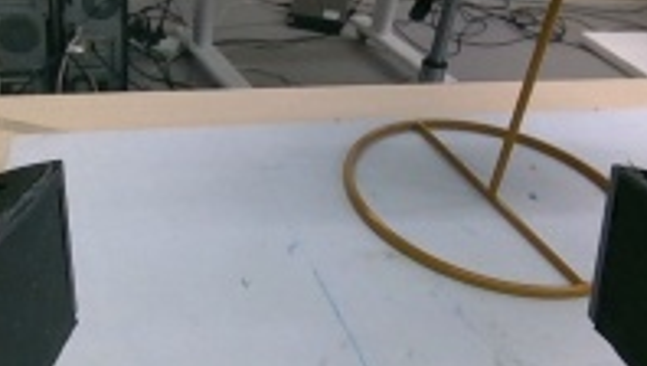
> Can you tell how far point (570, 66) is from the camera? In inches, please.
94.0 inches.
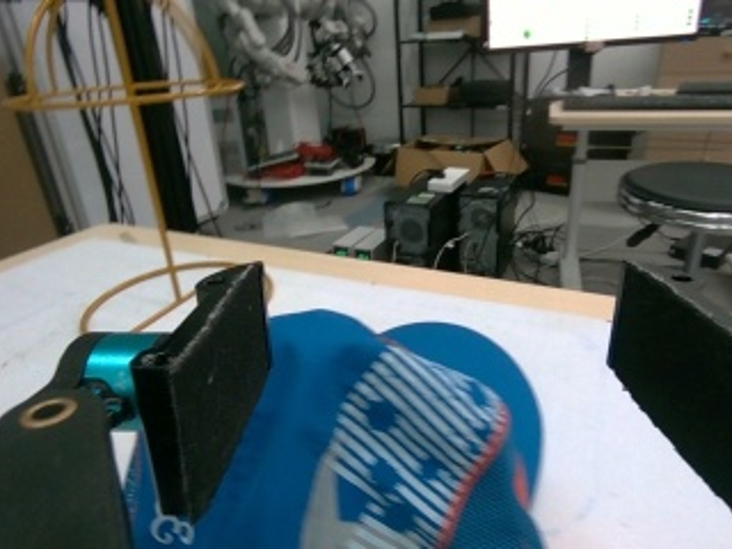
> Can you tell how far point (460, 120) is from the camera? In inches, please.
127.1 inches.
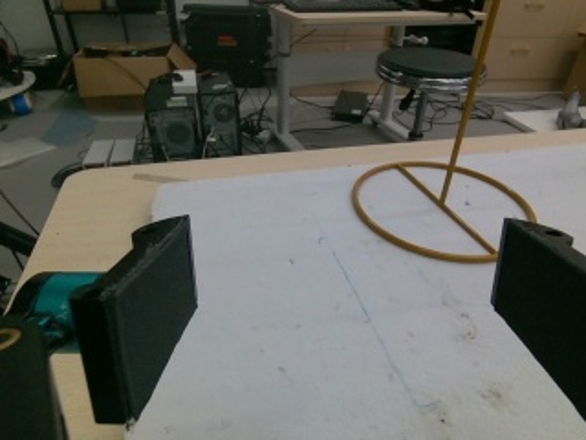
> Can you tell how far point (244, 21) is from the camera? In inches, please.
98.4 inches.
